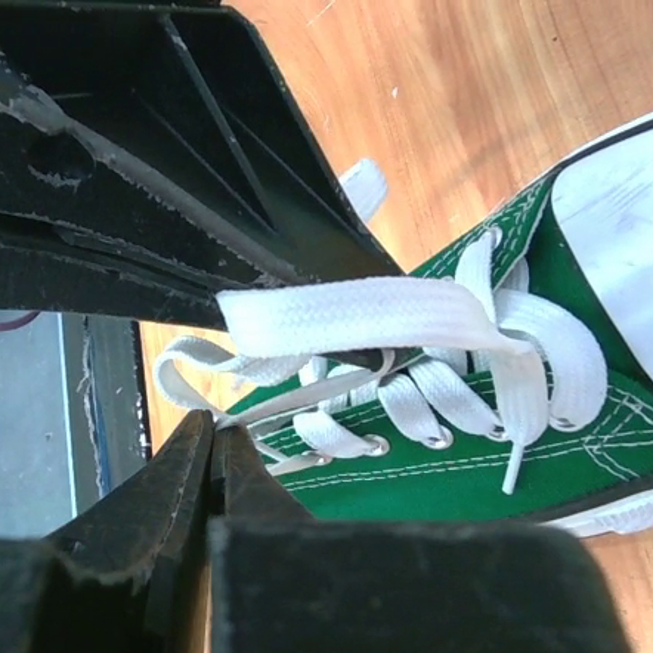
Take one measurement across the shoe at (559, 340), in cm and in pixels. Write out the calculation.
True size ≈ 8.8 cm
Endpoints: (503, 206), (638, 529)
Size in the image = √((638 − 503)² + (529 − 206)²) = 350 px
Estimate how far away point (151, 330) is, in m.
0.416
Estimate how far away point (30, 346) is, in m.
0.622
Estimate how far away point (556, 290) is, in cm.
15.0
